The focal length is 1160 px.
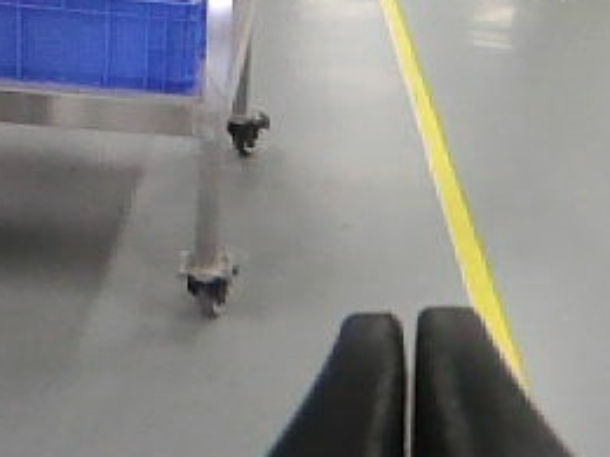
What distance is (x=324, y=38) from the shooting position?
356.3cm

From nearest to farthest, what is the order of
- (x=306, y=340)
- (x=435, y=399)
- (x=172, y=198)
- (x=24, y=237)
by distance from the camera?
(x=435, y=399), (x=306, y=340), (x=24, y=237), (x=172, y=198)

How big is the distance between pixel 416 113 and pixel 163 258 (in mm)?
1058

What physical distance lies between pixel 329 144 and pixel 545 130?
2.024 feet

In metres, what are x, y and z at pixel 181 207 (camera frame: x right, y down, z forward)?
(-0.246, -0.044, 2.383)

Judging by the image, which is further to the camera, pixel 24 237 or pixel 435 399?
pixel 24 237

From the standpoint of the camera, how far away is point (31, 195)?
238.3cm

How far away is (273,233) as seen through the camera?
2318 millimetres

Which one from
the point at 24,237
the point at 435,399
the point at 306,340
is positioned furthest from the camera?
the point at 24,237

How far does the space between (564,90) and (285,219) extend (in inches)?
50.88

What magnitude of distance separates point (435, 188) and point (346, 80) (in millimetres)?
718

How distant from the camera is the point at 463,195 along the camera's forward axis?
8.384 feet

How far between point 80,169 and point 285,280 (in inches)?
23.85

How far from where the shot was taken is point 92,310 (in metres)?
2.00

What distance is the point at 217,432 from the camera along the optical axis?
173.1cm

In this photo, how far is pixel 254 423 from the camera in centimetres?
175.5

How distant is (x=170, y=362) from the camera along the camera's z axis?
1.88 meters

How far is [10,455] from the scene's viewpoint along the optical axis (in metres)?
1.66

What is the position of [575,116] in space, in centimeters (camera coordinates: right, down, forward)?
(74.2, -30.5, 311.2)

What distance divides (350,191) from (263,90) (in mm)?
648

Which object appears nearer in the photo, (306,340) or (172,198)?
(306,340)

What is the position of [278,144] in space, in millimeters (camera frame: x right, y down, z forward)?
(-62, -198, 2735)
